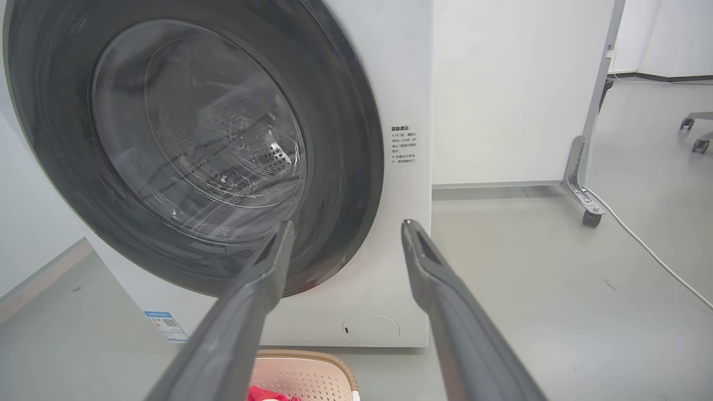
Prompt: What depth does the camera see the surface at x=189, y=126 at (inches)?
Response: 15.9 in

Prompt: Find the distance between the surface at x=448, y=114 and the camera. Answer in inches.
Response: 36.5 in

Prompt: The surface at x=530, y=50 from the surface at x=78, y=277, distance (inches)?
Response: 68.7 in

